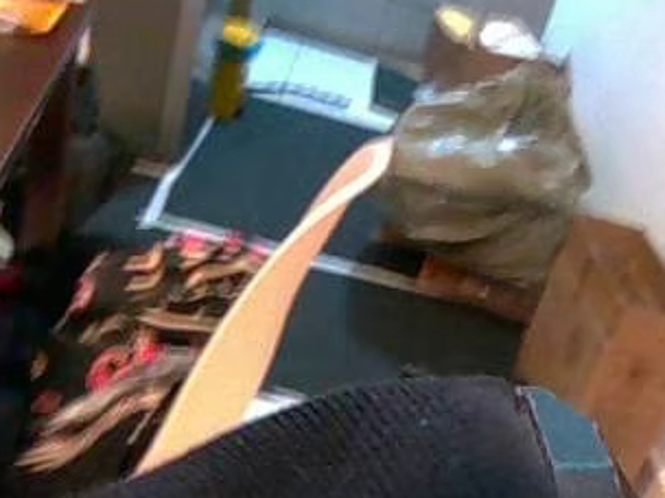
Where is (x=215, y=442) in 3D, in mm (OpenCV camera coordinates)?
(-10, 17, 76)

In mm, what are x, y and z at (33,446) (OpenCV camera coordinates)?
(-240, 161, 740)

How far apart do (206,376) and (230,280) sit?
4.35 inches

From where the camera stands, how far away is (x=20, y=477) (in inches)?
28.60

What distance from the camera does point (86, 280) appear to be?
805mm

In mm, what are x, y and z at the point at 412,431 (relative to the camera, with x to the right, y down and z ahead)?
(7, 15, 73)

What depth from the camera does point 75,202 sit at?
3.960 feet

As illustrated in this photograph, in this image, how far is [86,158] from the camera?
1.220 meters

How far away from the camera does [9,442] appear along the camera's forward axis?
0.738 meters

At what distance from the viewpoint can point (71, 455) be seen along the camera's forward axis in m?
0.722

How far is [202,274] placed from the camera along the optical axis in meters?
0.803

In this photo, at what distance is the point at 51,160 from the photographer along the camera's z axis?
3.481 feet

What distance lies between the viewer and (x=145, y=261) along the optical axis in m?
0.805
